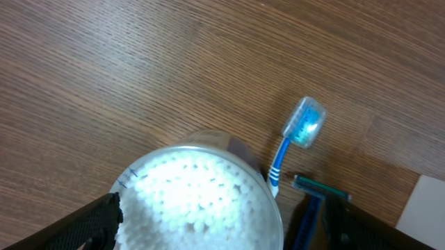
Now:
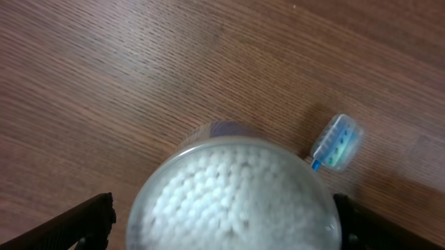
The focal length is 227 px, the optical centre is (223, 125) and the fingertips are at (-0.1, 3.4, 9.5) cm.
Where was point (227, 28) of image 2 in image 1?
[204, 23]
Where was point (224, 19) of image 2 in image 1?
[202, 15]
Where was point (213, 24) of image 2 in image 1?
[191, 20]
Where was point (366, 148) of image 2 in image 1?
[329, 128]
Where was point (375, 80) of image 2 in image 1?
[334, 68]
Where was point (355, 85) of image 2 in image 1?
[317, 72]
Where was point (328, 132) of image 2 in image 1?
[295, 113]
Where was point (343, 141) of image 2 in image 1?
[307, 120]
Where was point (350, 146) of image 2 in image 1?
[314, 126]
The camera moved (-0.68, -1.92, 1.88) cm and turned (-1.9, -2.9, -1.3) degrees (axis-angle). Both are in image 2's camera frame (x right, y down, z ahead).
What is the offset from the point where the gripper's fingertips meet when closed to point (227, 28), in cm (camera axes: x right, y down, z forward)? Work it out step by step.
In image 1: (204, 23)
Lens distortion: small
Corrected for the turn = (204, 23) rotated by (1.9, 2.9, 1.3) degrees = (218, 14)
Parallax in y = 14 - 28 = -14 px
Pixels from centre = 14 - 125 = -111 px
Depth = (focal length · move down - pixels from centre · move ahead) / parallax = (227 · (-1.92) - (-111) · 1.88) / (-14) = (-435.84 - (-208.68)) / (-14) = -227.16 / (-14) = 16.2 cm
Right of the camera = (x - centre x) · depth / focal length = (227 - 223) · 16.2 / 227 = 0.3 cm
Down from the camera = (y - centre y) · depth / focal length = (28 - 125) · 16.2 / 227 = -6.9 cm
Offset = (right, down, depth) - fingertips = (0.3, -6.9, 16.2) - (-0.1, 3.4, 9.5) = (0.4, -10.3, 6.7) cm
Would the fingertips close on that exact spot? no
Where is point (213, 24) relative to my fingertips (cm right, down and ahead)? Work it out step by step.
In image 1: (191, 20)
Lens distortion: small, but the shift is too small to rely on once the turn is undone
Depth by eye ≈ 15.3 cm
Right of the camera = (x - centre x) · depth / focal length = (213 - 223) · 15.3 / 227 = -0.7 cm
Down from the camera = (y - centre y) · depth / focal length = (24 - 125) · 15.3 / 227 = -6.8 cm
Offset = (right, down, depth) - fingertips = (-0.7, -6.8, 15.3) - (-0.1, 3.4, 9.5) = (-0.6, -10.2, 5.8) cm
Would the fingertips close on that exact spot? no
